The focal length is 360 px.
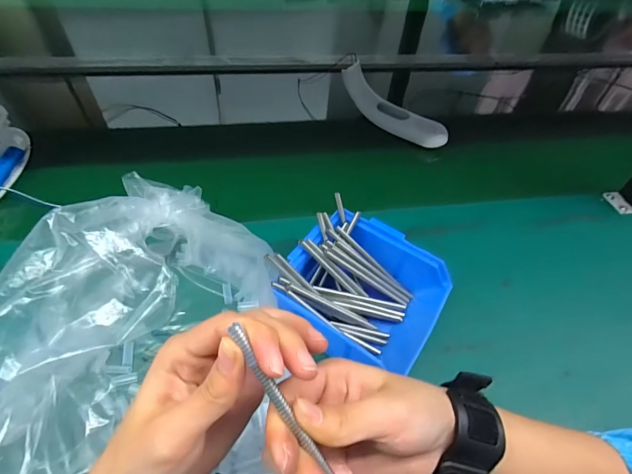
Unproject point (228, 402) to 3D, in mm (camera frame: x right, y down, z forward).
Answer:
(-39, 74, 160)

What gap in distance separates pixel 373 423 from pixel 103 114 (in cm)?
185.7

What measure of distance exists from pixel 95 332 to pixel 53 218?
9.8 cm

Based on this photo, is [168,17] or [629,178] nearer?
[629,178]

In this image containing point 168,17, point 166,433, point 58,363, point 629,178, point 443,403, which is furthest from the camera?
point 168,17

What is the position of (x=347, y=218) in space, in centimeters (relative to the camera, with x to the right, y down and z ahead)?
(3.2, -1.9, 36.6)

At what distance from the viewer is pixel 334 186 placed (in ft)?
4.505

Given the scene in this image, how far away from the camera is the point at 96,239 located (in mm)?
269

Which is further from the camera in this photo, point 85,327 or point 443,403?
point 85,327

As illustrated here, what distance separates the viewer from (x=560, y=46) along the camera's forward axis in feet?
4.655

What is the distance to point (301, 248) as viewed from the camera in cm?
33.3

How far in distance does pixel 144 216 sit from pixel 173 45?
1503 mm

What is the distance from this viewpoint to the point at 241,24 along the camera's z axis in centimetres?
140.8

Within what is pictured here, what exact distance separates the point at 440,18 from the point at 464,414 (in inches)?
81.04

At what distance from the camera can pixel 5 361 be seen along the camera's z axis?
226 mm

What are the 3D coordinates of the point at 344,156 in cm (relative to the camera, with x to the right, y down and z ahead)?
(10.7, -30.0, 133.9)

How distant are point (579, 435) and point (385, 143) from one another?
1.089 m

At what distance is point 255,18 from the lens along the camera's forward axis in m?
1.377

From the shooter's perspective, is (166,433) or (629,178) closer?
(166,433)

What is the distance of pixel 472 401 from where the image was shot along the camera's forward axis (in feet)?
0.723

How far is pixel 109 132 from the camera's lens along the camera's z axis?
167.6 centimetres

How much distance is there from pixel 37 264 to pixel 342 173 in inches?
45.64

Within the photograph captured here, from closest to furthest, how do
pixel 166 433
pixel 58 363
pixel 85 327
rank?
pixel 166 433 → pixel 85 327 → pixel 58 363
